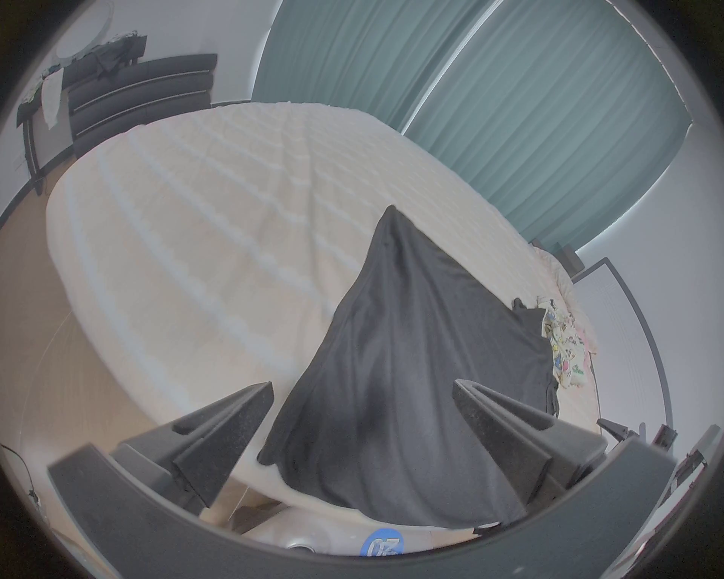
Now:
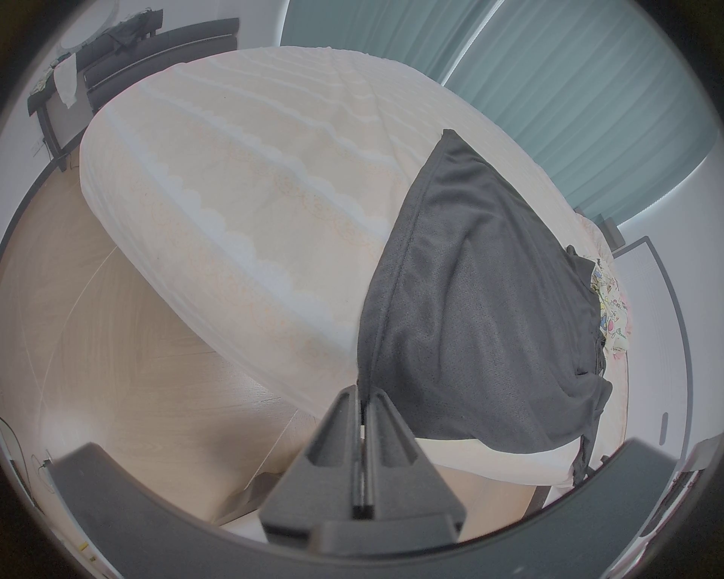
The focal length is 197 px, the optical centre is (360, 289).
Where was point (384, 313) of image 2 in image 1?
[288, 442]
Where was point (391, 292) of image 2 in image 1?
[293, 426]
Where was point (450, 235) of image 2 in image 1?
[356, 359]
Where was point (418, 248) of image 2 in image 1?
[321, 381]
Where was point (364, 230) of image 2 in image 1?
[273, 372]
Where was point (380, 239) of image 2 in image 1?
[286, 378]
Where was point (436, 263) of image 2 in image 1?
[338, 392]
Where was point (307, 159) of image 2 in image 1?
[227, 294]
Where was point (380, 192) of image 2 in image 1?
[292, 324]
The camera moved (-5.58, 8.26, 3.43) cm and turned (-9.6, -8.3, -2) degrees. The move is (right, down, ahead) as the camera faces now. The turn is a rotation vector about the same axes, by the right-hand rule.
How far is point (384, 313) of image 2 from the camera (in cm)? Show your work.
In image 1: (288, 442)
Lens distortion: too large to triangulate
Estimated depth ≈ 11.9 cm
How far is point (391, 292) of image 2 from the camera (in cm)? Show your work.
In image 1: (293, 426)
Lens distortion: too large to triangulate
Estimated depth ≈ 12.3 cm
